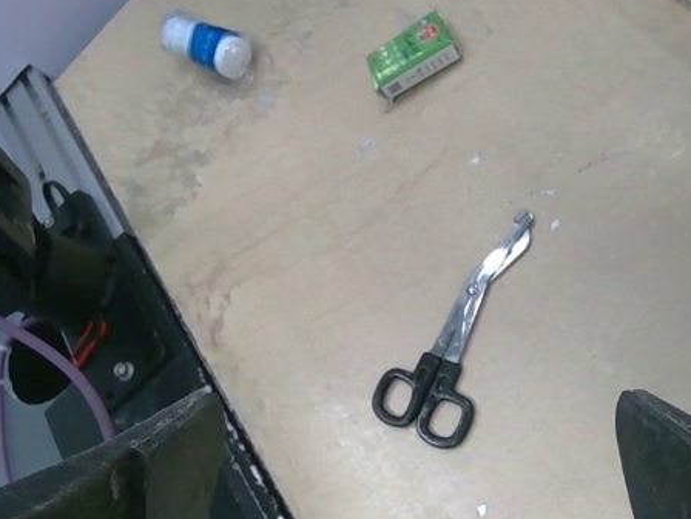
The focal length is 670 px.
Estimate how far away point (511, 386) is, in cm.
37.1
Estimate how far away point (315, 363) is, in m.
0.43
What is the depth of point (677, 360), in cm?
33.9
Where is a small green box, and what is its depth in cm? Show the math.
Pixel: (420, 53)
Edges: (373, 79), (450, 33)
Size in pixels = sqrt((450 - 373)^2 + (79 - 33)^2) = 90 px
Real size: about 5.8 cm
Depth = focal length * real size / size in pixels = 670 * 5.8 / 90 = 43.2 cm
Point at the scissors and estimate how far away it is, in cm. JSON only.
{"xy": [434, 377], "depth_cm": 38.8}
